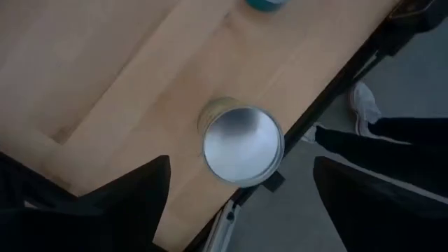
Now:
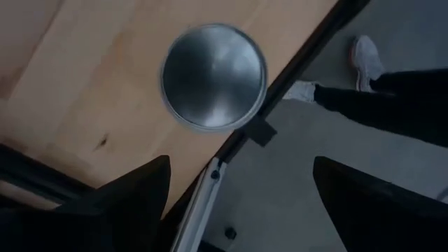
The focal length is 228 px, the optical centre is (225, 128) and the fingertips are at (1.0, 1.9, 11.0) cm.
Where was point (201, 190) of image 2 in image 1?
[218, 229]
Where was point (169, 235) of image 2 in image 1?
out of view
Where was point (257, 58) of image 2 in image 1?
[276, 133]
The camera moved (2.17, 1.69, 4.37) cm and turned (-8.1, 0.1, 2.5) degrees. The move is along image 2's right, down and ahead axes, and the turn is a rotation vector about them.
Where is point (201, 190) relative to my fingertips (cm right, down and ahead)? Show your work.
Match in image 1: (218, 229)
Lens distortion: small
Without the rotation = (218, 229) rotated by (8.1, -0.1, -2.5) degrees = (221, 193)
Shift in x = 221 - 201 = 20 px
Pixels from centre = 221 - 225 = -4 px
Depth = (focal length * move right - pixels from centre * move ahead) / shift = (228 * 2.17 - (-4) * 4.37) / 20 = (494.76 - (-17.48)) / 20 = 512.24 / 20 = 25.6 cm
Right of the camera = (x - centre x) * depth / focal length = (201 - 225) * 25.6 / 228 = -2.7 cm
Down from the camera = (y - centre y) * depth / focal length = (190 - 128) * 25.6 / 228 = 7.0 cm
Offset = (right, down, depth) - fingertips = (-2.7, 7.0, 25.6) - (1.0, 1.9, 11.0) = (-3.7, 5.1, 14.6) cm
If I closed now, would that point be between the fingertips? no
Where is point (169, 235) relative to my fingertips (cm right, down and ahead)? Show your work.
Match in image 1: out of view, so can't triangulate
Estimated depth ≈ 25.7 cm
Right of the camera ≈ -6.4 cm
Down from the camera ≈ 12.2 cm
Offset = (right, down, depth) - fingertips = (-6.4, 12.2, 25.7) - (1.0, 1.9, 11.0) = (-7.4, 10.3, 14.7) cm
If I closed now, would that point be between the fingertips? no
